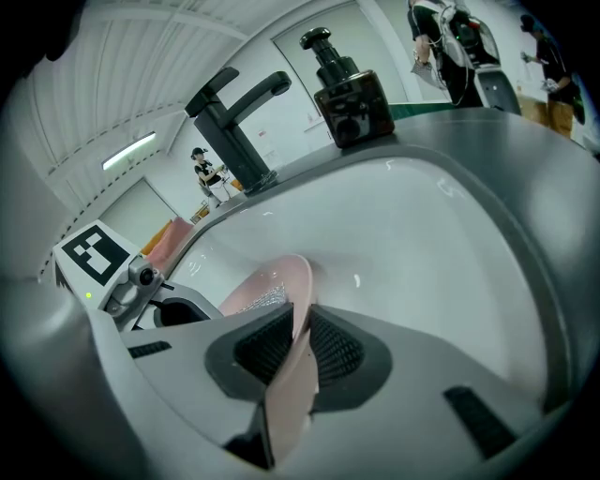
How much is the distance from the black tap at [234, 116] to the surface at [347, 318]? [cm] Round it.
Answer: approx 25 centimeters
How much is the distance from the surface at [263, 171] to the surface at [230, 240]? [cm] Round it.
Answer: approx 16 centimeters
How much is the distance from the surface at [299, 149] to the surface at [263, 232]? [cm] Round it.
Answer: approx 268 centimeters
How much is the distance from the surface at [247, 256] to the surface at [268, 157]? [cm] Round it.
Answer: approx 270 centimeters
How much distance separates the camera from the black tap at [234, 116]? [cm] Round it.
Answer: I'd say 14 centimeters.
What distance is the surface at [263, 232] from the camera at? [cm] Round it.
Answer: Estimated at 23 centimeters.
